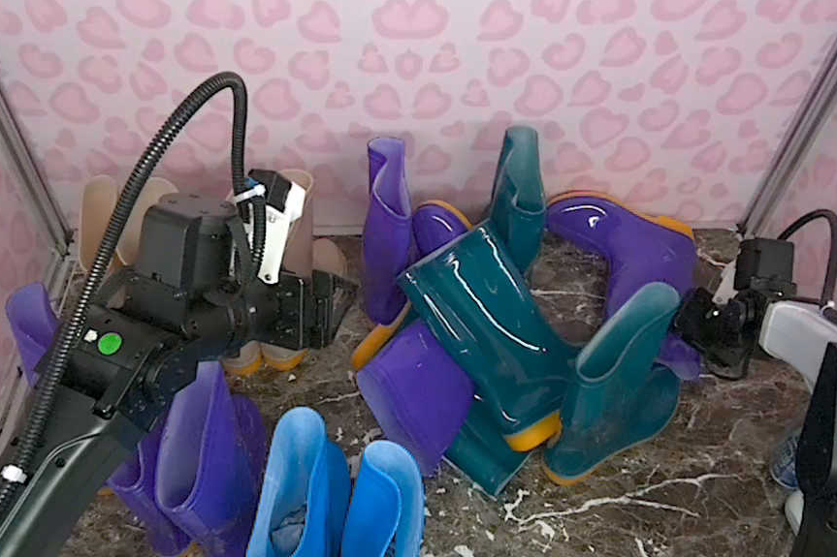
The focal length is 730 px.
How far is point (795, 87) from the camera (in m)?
1.066
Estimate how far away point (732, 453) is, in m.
0.967
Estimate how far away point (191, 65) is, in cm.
103.7
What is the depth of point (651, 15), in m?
0.984
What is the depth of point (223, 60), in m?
1.035
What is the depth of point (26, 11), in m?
0.967
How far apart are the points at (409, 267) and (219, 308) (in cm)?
41.2
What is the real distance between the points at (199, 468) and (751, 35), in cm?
91.9
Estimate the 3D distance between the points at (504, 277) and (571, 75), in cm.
33.4
